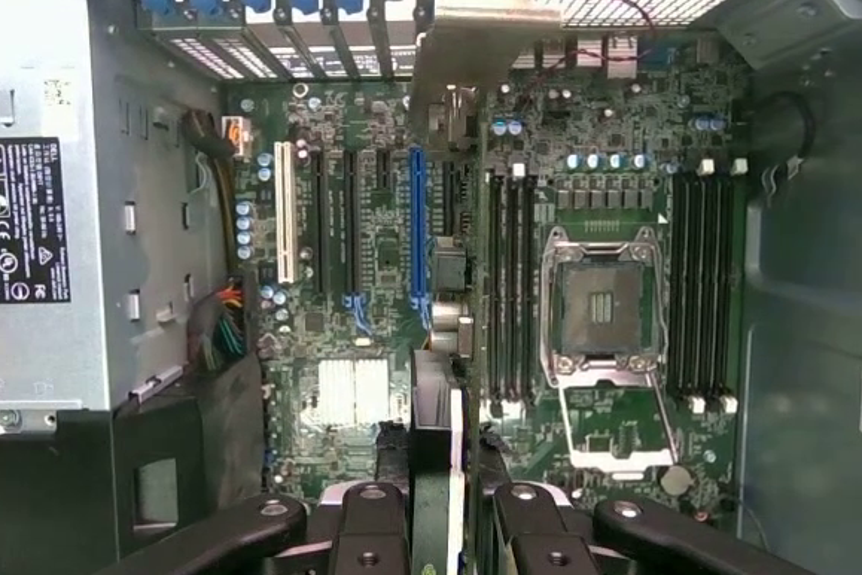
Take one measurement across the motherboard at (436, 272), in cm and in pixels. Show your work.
Real size ≈ 31.3 cm
Edge pixels: (244, 269), (740, 278)
Size in the image = √((740 - 244)² + (278 - 269)²) = 496 px
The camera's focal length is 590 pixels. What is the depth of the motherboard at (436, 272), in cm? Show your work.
Depth = focal length · real size / size in the image = 590 · 31.3 / 496 = 37.2 cm
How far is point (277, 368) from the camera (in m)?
0.377
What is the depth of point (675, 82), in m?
0.360
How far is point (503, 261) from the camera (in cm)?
36.9
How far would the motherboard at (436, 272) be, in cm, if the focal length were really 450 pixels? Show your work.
Depth = focal length · real size / size in the image = 450 · 31.3 / 496 = 28.4 cm
